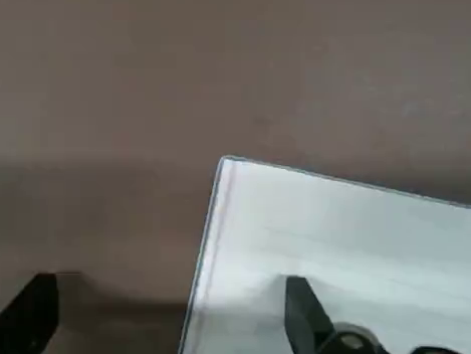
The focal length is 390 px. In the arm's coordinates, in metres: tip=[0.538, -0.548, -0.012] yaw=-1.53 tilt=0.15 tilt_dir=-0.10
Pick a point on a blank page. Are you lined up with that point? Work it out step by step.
Blank page: pixel (412, 269)
Going straight down, the gripper lands at: (173, 280)
Error right in the image: about 0.085 m
Error up in the image: about 0.010 m
Image right, in the arm's axes = (cos(yaw), sin(yaw)) = (cos(-1.53), sin(-1.53)) = (0.041, -0.999)
Image up, in the arm's axes = (-sin(yaw), cos(yaw)) = (0.999, 0.041)
Move = error right * image right + error up * image up = 0.085 * (0.041, -0.999) + 0.010 * (0.999, 0.041) = (0.013, -0.085) m
Target = tip + move = (0.538, -0.548) + (0.013, -0.085) = (0.551, -0.633) m
Distance to move = sqrt(0.013^2 + (-0.085)^2) = 0.086 m
Lined up (within 0.02 m)? 0.086 >= 0.02, so no
